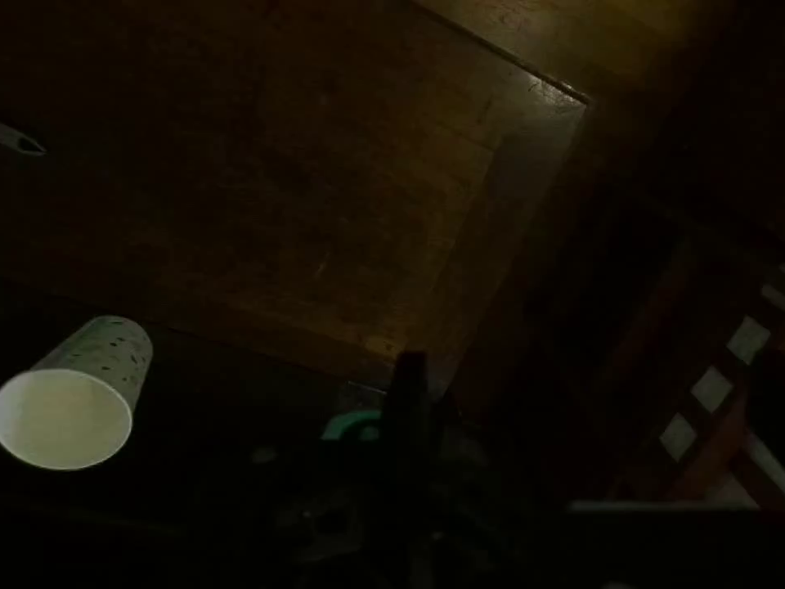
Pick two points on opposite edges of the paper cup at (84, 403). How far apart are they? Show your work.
Real size ≈ 8.5 cm
Endpoints: (48, 354), (118, 449)
Size in the image = √((118 − 48)² + (449 − 354)²) = 118 px
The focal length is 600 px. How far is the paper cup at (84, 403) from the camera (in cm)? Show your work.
Depth = focal length × real size / size in the image = 600 × 8.5 / 118 = 43.2 cm
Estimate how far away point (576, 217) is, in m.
1.36
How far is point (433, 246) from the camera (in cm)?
55.3
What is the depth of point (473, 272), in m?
0.57
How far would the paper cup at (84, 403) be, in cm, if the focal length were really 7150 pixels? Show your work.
Depth = focal length × real size / size in the image = 7150 × 8.5 / 118 = 515.0 cm
